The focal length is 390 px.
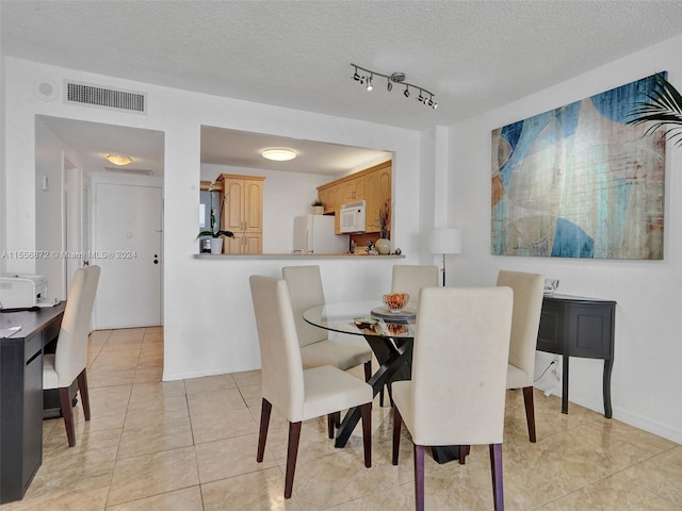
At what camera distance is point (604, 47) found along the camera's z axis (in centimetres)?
255

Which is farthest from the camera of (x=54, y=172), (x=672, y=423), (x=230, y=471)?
(x=54, y=172)

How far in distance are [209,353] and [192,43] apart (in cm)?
247

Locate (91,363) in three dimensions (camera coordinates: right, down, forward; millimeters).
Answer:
(-2417, 1046, 3807)

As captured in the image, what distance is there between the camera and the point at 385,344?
229cm

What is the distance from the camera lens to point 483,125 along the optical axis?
383 centimetres

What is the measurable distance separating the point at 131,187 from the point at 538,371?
5390mm

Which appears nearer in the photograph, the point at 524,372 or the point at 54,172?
the point at 524,372

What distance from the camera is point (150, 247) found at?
5598 millimetres

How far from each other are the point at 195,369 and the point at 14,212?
1.82 meters

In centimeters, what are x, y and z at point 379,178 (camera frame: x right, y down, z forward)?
(51, -102, 520)

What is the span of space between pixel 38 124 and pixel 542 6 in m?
3.55

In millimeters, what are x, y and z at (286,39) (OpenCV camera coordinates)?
(-351, -1381, 2520)

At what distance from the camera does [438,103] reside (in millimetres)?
3580

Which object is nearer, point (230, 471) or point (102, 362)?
point (230, 471)

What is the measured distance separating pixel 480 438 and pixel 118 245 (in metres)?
5.36

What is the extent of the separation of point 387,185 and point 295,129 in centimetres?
166

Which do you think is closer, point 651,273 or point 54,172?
point 651,273

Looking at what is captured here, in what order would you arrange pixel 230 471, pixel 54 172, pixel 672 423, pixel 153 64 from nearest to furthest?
pixel 230 471
pixel 672 423
pixel 153 64
pixel 54 172

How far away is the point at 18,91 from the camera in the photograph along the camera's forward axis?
287 centimetres

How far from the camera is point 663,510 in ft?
5.62

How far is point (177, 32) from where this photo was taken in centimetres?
244

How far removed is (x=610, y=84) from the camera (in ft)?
9.01
